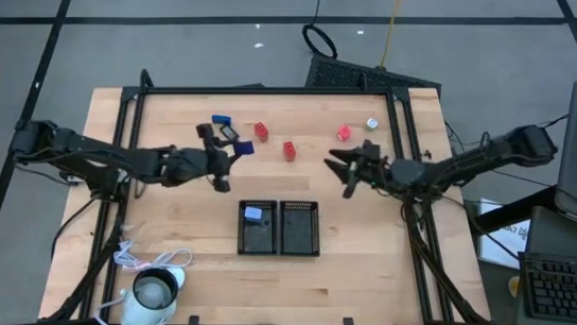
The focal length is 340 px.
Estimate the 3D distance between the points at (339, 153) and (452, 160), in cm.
26.1
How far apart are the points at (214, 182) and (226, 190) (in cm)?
3.9
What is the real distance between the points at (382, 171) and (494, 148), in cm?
24.1
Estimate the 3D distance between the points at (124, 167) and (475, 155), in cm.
78.9
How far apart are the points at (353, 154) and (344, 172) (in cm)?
5.9
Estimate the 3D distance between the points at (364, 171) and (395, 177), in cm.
7.4
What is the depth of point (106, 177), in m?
0.892
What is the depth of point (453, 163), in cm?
79.3
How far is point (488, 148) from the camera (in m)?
0.749
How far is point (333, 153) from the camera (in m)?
0.893
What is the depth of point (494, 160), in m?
0.745
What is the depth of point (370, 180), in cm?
83.6
